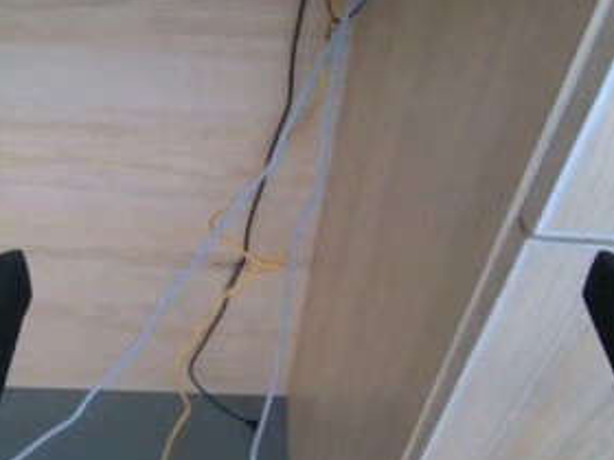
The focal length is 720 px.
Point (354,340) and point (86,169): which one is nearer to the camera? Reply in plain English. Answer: Of point (86,169) and point (354,340), the one nearer the lens is point (354,340).
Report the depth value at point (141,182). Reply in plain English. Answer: Relative to the camera, point (141,182) sits at a depth of 90.3 centimeters.
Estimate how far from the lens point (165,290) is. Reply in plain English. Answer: The distance from the camera to point (165,290) comes out to 101.9 centimeters.
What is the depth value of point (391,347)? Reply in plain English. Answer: The camera is separated from point (391,347) by 55.6 centimeters.
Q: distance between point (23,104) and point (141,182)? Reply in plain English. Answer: The segment joining point (23,104) and point (141,182) has a length of 16.1 centimeters.
